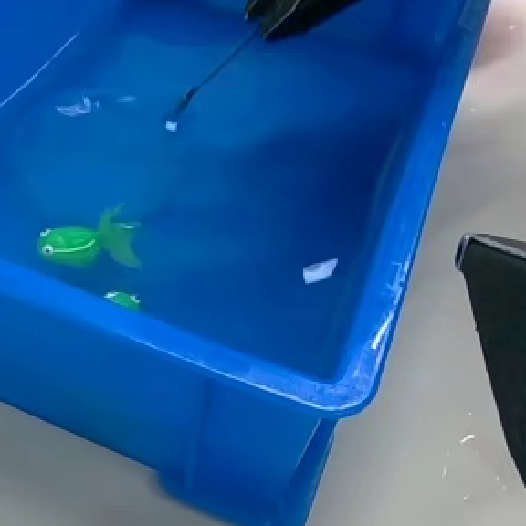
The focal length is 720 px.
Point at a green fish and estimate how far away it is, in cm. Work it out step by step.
Position in the image: (68, 245)
Edges: (39, 236), (132, 236)
Size in pixels = 132 - 39 = 93 px
True size ≈ 3.6 cm
Distance = focal length · true size / size in pixels = 720 · 3.6 / 93 = 27.9 cm
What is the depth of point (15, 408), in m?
0.244
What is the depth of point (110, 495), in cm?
22.6
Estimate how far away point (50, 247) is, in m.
0.271
